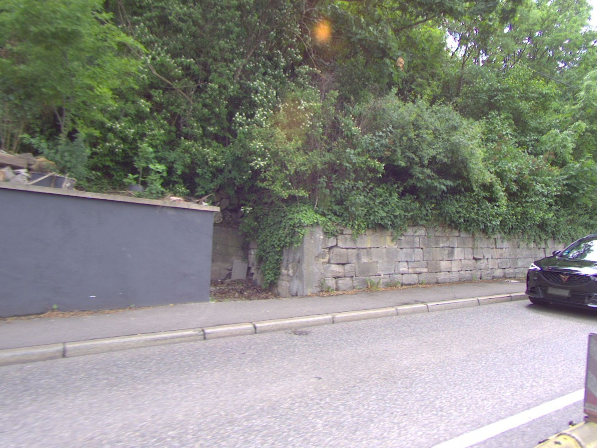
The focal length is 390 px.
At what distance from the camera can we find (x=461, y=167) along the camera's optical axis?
9605mm

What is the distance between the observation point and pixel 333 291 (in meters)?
7.92

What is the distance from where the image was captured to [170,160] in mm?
9368

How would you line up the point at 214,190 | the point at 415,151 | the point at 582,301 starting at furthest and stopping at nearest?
the point at 214,190 → the point at 415,151 → the point at 582,301

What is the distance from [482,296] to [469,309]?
1191mm

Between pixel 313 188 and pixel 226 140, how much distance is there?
9.76ft

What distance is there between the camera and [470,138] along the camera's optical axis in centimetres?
901

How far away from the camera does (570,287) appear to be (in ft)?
25.3

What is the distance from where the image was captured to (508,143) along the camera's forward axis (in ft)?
44.3

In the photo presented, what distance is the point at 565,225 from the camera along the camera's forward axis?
14.5 metres

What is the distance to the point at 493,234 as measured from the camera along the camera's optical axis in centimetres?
1188

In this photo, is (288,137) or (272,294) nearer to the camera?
(272,294)

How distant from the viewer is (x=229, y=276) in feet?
32.5

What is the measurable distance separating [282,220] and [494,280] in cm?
640

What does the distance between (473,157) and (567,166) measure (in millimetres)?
6015

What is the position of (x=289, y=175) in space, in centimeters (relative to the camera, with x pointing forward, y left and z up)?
(874, 23, 104)

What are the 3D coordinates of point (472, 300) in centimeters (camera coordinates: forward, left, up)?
(818, -356, -151)

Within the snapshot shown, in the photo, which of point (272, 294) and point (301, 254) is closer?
point (301, 254)

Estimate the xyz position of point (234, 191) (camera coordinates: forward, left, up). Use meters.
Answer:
(9.69, 1.62, 0.78)

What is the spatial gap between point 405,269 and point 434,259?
111cm

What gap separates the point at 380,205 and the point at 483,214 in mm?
4021

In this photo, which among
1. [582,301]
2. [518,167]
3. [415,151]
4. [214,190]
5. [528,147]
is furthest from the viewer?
[528,147]

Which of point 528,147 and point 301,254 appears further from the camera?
point 528,147
